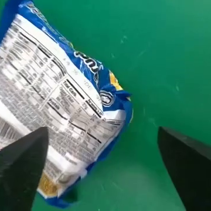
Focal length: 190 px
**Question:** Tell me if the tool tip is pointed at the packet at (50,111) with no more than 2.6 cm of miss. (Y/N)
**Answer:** N

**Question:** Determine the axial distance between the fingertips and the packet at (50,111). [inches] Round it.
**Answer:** 1

